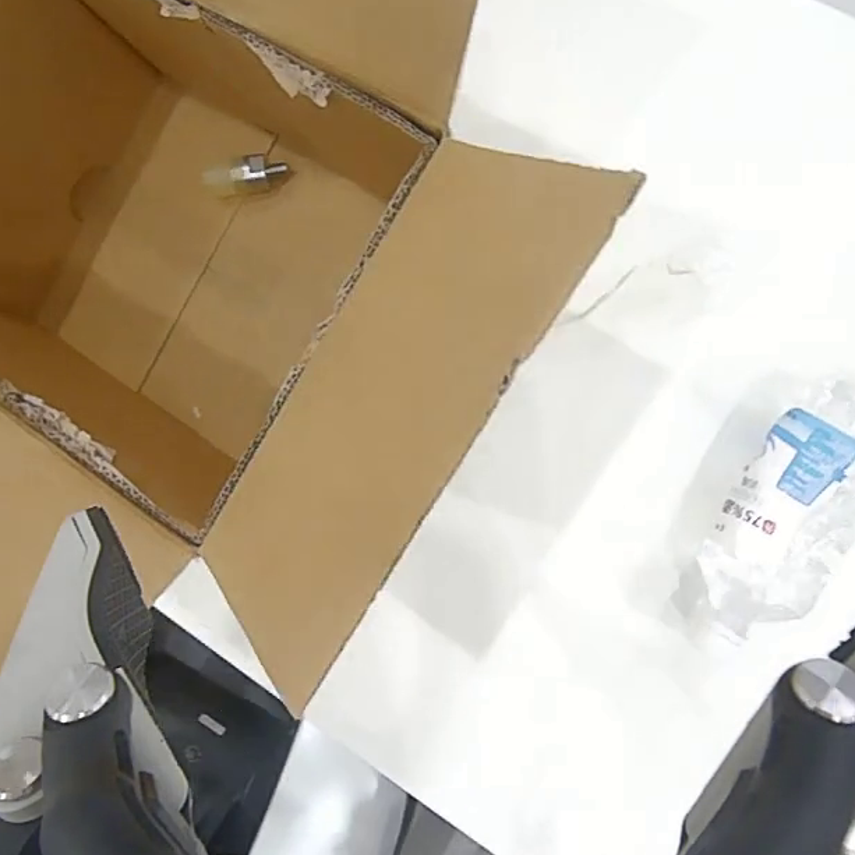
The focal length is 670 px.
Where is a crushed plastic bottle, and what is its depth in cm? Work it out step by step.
Position in the image: (795, 509)
Edges: (740, 476), (853, 540)
Apparent size = sqrt((853 - 740)**2 + (540 - 476)**2) = 130 px
True size ~ 7.7 cm
Depth = focal length * true size / apparent size = 670 * 7.7 / 130 = 39.7 cm
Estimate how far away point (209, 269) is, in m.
0.51
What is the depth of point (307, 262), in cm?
49.1
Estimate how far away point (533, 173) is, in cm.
26.3
